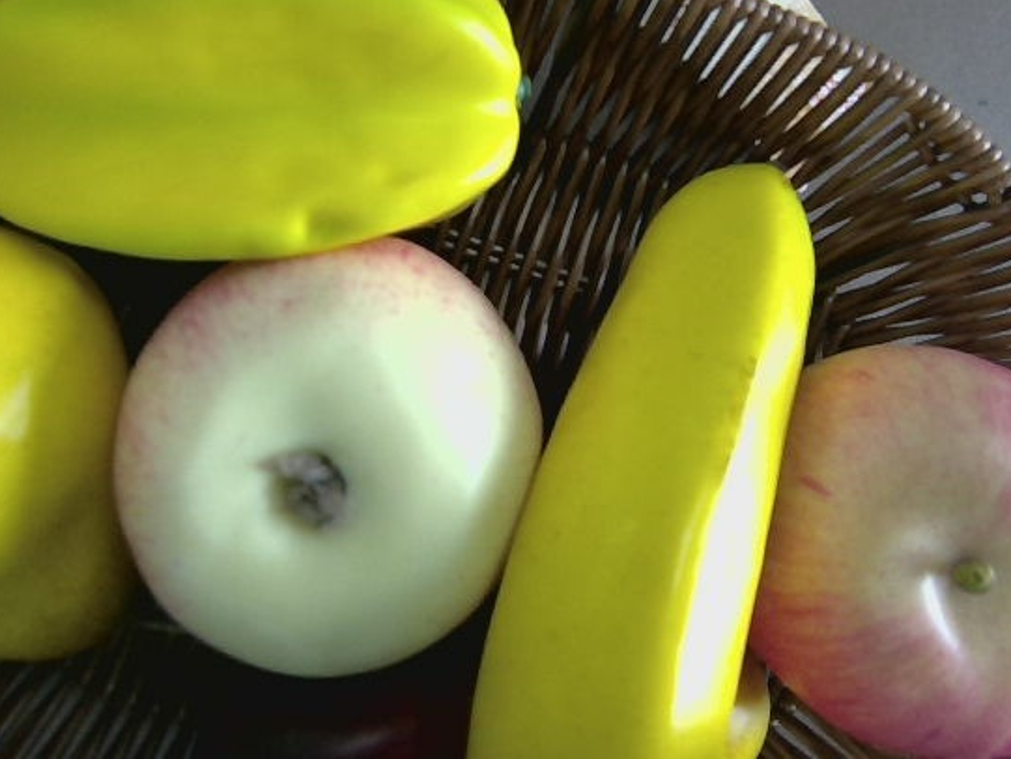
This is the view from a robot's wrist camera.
Operator: Can you tell me if the pale apple at (331,421) is narrow enough for a gripper that opens to 5.2 inches?
Robot: Yes.
Operator: The pink apple at (933,610) is the target. Which way does the pale apple at (331,421) have to move in the image to reach it, right or left?
Robot: Right.
Operator: From what you can see on screen, is the pink apple at (933,610) up or down from the pale apple at (331,421)?
Robot: Down.
